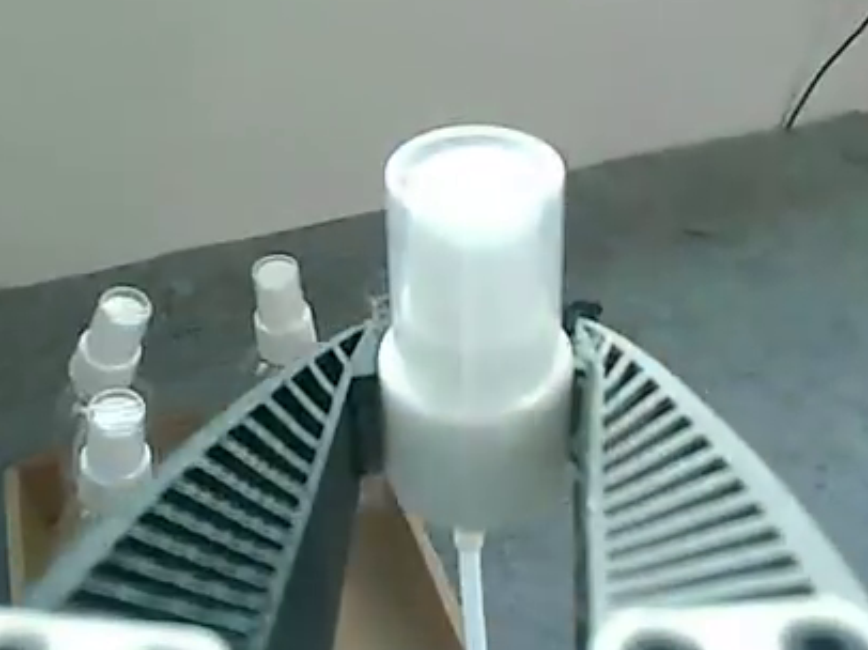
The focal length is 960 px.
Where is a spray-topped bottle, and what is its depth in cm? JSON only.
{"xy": [283, 321], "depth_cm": 36.4}
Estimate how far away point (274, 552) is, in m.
0.094
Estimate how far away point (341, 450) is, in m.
0.114
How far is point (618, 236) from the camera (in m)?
0.640
